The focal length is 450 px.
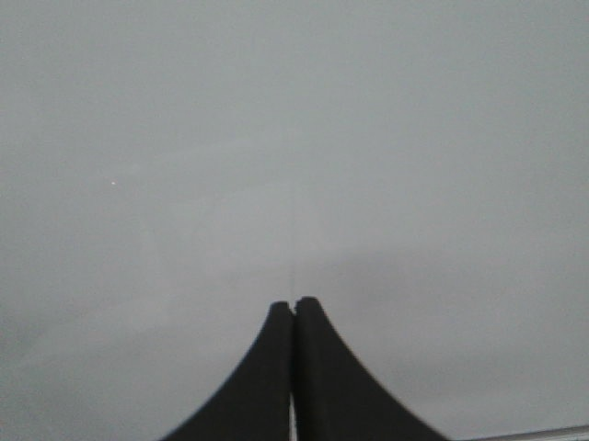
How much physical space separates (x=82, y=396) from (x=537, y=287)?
0.978ft

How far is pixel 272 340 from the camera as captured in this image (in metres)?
0.091

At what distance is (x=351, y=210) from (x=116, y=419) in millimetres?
220

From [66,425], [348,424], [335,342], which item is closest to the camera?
[348,424]

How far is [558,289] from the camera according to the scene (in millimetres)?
266

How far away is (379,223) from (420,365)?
9.9cm

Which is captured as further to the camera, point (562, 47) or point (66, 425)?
point (66, 425)

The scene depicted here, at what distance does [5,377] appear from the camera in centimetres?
30.2

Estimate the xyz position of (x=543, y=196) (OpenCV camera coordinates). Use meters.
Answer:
(0.134, -0.008, 0.249)

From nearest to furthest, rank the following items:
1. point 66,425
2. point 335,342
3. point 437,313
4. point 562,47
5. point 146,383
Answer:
point 335,342 < point 562,47 < point 437,313 < point 146,383 < point 66,425

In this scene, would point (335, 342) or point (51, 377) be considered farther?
point (51, 377)

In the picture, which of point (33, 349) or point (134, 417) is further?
point (134, 417)

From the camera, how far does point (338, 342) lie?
0.091 metres

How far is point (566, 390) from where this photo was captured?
28.7cm

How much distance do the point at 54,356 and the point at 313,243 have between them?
0.603ft

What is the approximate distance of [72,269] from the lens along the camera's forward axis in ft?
0.885

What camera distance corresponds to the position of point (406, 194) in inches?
9.79

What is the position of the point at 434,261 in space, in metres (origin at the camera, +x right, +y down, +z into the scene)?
(0.080, 0.029, 0.263)

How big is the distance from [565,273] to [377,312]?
0.360ft

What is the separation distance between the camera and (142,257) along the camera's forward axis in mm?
267

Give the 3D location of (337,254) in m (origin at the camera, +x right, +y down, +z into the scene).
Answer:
(0.023, 0.025, 0.261)

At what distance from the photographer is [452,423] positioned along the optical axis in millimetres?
303

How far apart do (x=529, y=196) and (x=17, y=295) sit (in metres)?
0.303
